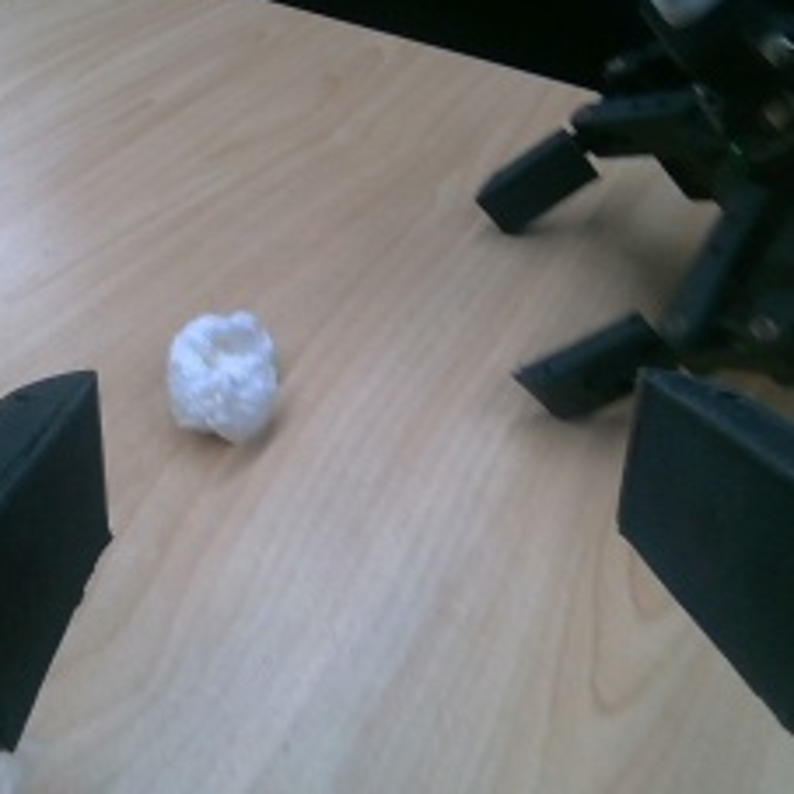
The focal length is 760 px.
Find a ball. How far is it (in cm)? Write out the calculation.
Pixel: (225, 376)
Edges: (222, 316), (222, 435)
Size in pixels = 435 - 316 = 119 px
Real size ≈ 3.6 cm
Distance = focal length · real size / size in pixels = 760 · 3.6 / 119 = 23.0 cm
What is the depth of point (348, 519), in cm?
21.0
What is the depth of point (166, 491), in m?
0.22
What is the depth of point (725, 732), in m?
0.17
